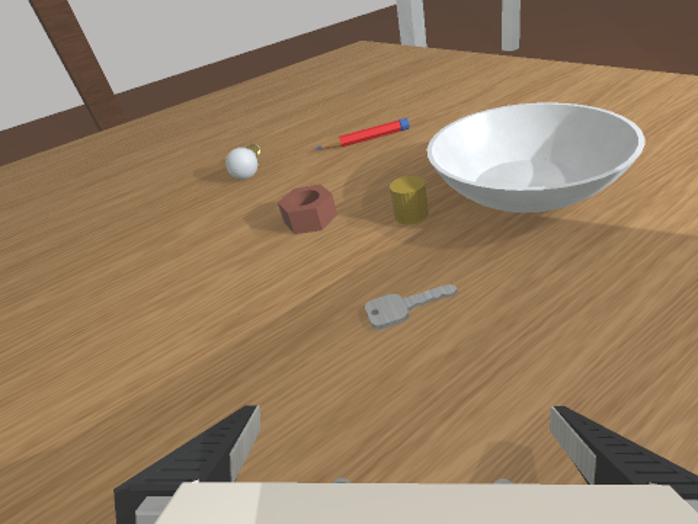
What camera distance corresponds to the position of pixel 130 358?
23.5 centimetres

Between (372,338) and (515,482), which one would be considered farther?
(372,338)

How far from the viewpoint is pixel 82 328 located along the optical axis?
264 millimetres

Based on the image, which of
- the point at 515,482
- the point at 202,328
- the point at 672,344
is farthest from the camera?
the point at 202,328

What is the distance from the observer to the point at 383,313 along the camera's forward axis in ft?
0.72

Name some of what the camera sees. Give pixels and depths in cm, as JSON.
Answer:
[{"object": "cap", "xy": [409, 200], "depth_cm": 27.1}, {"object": "key", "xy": [400, 307], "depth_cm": 22.0}, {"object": "nut", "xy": [307, 214], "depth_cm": 29.0}, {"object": "bowl", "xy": [535, 155], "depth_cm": 30.9}, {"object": "bulb", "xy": [243, 162], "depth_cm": 36.8}, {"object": "pencil", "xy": [367, 134], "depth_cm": 39.5}]

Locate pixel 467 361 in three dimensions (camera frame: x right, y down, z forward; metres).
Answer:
(0.050, 0.042, 0.190)

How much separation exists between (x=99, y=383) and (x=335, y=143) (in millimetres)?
257

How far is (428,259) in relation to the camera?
25.0cm

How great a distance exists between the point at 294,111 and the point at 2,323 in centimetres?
33.7

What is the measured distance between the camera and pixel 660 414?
6.10 inches

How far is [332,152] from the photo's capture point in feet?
1.30

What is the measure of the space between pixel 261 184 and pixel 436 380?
242 millimetres

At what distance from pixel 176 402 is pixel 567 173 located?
0.26 meters

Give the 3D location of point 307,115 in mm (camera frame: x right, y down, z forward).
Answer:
(-43, -156, 487)

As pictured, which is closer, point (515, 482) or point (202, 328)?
point (515, 482)

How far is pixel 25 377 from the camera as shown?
23.9 centimetres

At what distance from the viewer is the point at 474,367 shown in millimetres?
187
